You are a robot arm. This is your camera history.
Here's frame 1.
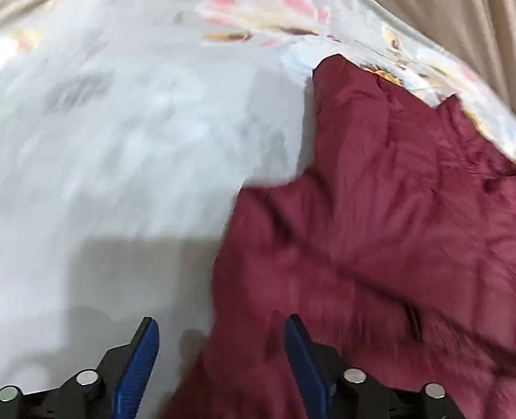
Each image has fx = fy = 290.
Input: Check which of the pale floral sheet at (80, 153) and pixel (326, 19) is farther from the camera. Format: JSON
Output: {"result": "pixel (326, 19)"}
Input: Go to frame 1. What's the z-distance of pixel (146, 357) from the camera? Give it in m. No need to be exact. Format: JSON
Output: {"result_m": 0.09}
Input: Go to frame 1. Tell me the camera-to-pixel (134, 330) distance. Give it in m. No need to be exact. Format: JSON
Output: {"result_m": 0.13}
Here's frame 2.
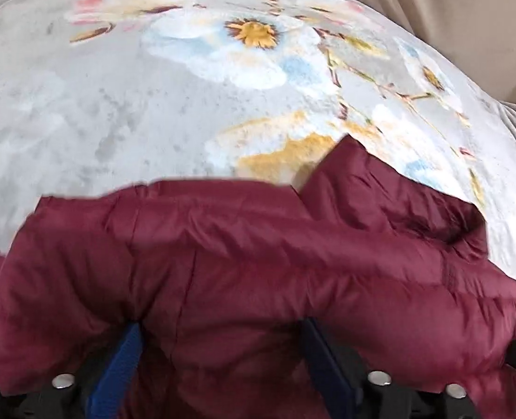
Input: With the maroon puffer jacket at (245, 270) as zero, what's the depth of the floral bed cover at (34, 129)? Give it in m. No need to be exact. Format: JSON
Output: {"result_m": 0.06}
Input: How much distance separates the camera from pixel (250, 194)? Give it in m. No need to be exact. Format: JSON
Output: {"result_m": 0.17}
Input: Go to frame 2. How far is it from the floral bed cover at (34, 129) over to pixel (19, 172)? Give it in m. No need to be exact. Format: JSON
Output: {"result_m": 0.05}
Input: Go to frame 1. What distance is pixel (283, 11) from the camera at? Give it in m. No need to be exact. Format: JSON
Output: {"result_m": 0.36}
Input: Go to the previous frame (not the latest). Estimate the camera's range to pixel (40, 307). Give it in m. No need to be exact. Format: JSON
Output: {"result_m": 0.12}
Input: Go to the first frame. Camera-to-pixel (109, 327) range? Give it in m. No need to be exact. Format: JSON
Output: {"result_m": 0.12}
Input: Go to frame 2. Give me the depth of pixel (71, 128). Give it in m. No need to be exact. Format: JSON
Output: {"result_m": 0.19}
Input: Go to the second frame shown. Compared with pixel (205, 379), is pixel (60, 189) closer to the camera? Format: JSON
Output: {"result": false}
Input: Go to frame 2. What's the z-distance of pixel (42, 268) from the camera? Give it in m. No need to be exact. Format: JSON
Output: {"result_m": 0.10}
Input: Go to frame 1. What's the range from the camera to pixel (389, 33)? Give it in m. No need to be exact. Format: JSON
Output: {"result_m": 0.43}
